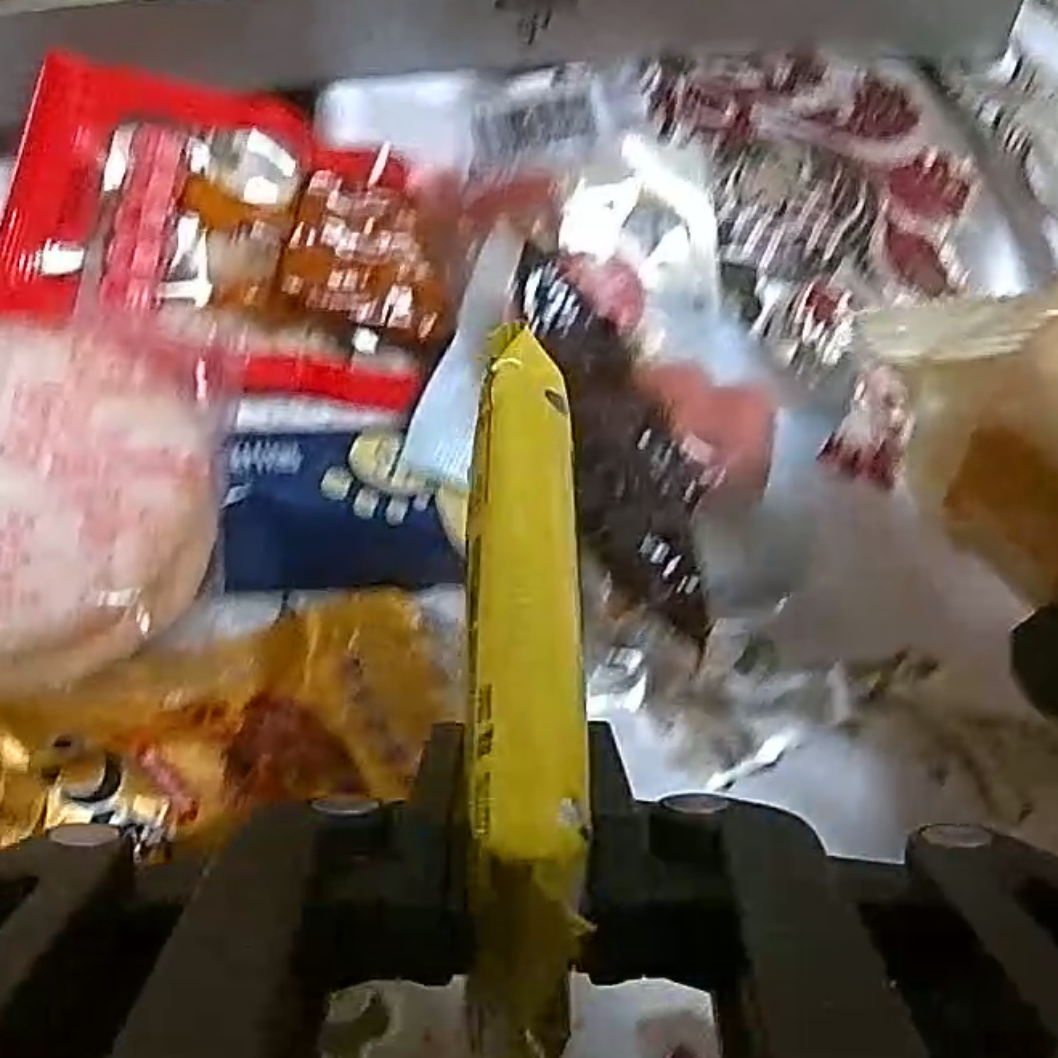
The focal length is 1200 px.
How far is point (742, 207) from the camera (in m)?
0.310
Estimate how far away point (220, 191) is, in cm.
25.7
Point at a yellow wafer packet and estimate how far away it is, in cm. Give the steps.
Location: (520, 805)
Endpoints: (470, 702), (584, 702)
Span in pixels = 584 - 470 = 114 px
True span: about 1.1 cm
Distance = focal length * true span / span in pixels = 1200 * 1.1 / 114 = 11.6 cm
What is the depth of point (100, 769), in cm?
17.7
